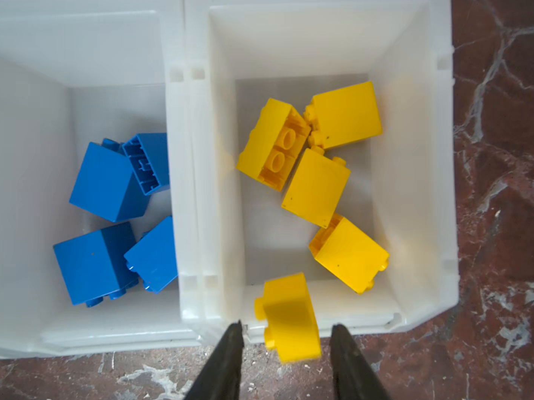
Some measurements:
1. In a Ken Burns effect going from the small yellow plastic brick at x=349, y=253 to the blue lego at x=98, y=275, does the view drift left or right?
left
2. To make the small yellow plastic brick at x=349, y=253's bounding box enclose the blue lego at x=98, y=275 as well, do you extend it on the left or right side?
left
